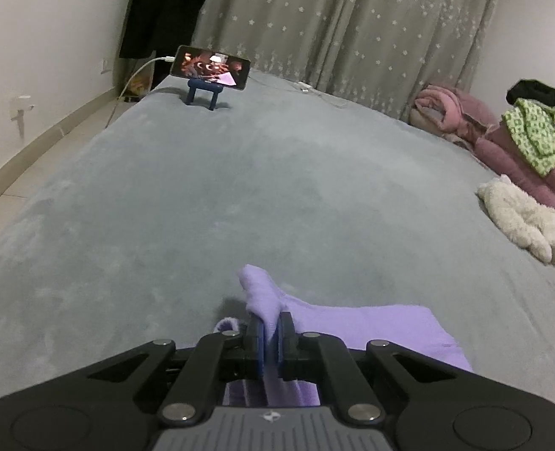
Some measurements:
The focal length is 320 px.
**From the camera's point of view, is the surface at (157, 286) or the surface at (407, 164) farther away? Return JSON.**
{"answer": "surface at (407, 164)"}

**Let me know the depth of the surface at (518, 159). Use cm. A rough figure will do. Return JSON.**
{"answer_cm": 116}

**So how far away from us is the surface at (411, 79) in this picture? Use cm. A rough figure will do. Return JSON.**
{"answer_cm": 217}

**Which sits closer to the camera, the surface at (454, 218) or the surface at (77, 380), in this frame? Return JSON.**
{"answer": "surface at (77, 380)"}

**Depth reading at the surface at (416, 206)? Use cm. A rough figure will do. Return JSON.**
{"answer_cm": 48}

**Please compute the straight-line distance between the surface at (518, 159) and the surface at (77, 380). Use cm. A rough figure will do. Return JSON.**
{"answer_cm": 167}

